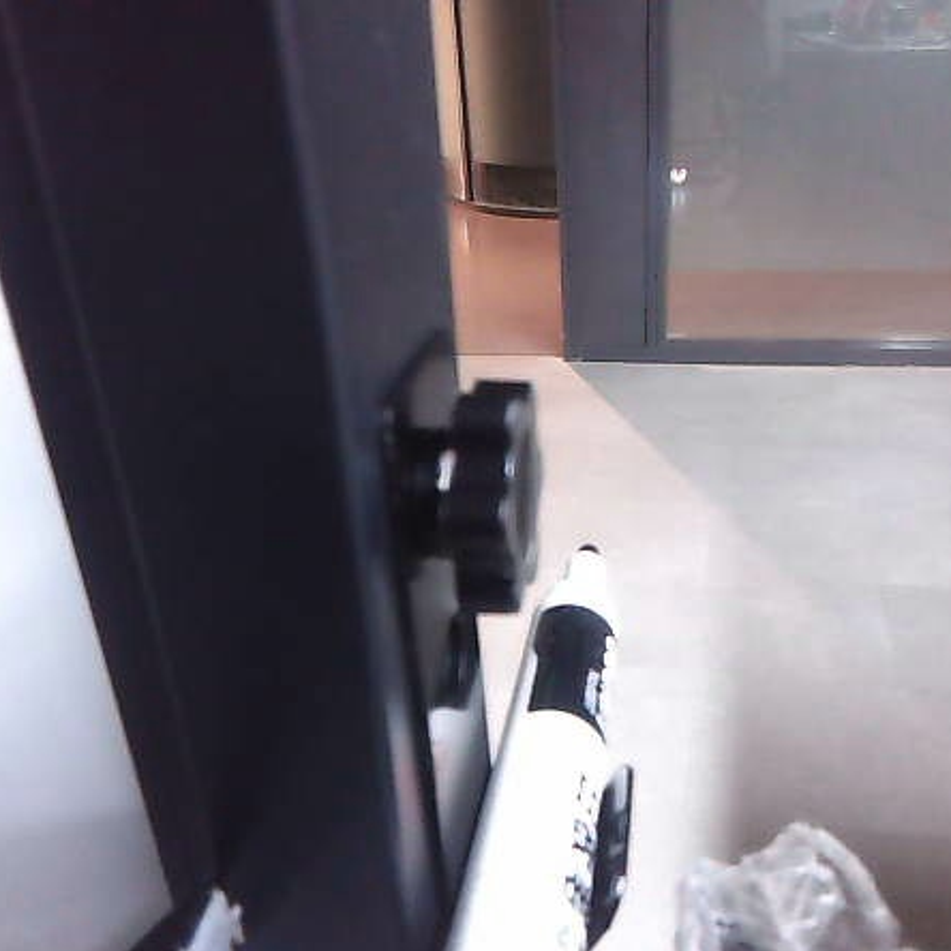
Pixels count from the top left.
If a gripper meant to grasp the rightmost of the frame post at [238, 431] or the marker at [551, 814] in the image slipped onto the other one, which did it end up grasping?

The frame post

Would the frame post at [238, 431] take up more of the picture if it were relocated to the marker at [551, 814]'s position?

No

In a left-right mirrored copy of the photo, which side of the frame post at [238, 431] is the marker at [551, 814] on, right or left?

Left

